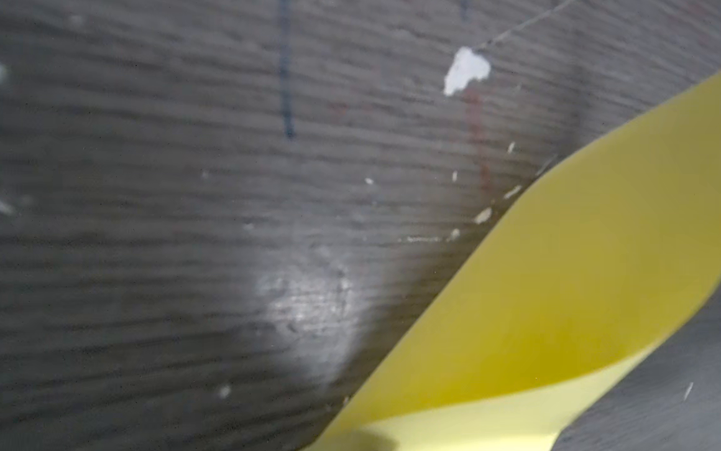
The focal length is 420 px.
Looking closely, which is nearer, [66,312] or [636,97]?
[66,312]

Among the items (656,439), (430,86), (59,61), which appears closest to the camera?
(59,61)

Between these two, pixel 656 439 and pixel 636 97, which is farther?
pixel 656 439

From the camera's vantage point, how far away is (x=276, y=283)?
0.068 metres

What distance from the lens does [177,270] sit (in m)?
0.060

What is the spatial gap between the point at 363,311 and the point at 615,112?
0.074 m

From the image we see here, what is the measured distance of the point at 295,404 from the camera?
0.076 meters

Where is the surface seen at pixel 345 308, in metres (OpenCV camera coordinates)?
(-0.003, 0.014, 0.076)

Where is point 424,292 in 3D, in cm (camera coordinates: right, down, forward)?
(1.3, 1.3, 8.4)

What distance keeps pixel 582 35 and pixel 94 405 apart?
0.350ft

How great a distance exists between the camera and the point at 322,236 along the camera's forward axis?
0.230 ft

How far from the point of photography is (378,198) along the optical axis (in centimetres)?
7.4

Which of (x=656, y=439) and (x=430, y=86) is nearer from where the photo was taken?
(x=430, y=86)

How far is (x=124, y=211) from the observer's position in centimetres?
5.6

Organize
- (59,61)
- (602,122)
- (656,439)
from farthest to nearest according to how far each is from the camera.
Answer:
(656,439), (602,122), (59,61)

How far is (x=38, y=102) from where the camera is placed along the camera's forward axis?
0.049 m

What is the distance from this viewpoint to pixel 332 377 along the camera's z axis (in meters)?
0.078

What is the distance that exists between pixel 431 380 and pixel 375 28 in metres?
0.062

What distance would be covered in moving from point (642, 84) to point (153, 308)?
0.113 metres

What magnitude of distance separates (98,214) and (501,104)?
0.069 meters

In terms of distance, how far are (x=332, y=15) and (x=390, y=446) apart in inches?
3.00

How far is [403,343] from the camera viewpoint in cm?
8.2

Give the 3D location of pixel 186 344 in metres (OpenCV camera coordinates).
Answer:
(-0.027, 0.017, 0.064)
